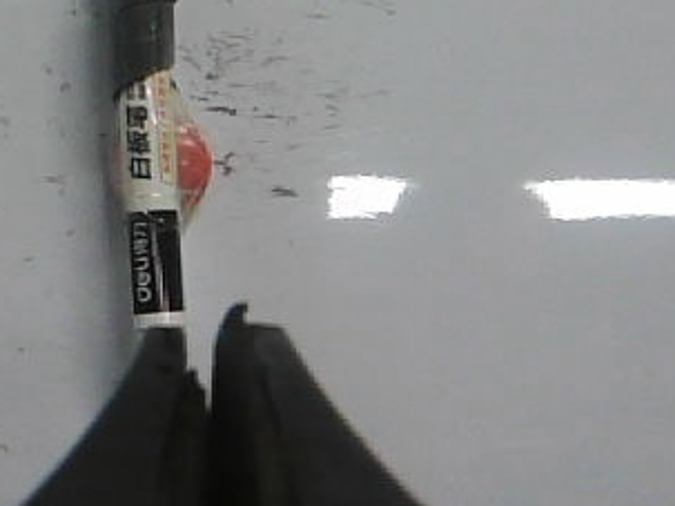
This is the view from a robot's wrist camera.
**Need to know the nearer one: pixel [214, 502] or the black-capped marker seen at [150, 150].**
Pixel [214, 502].

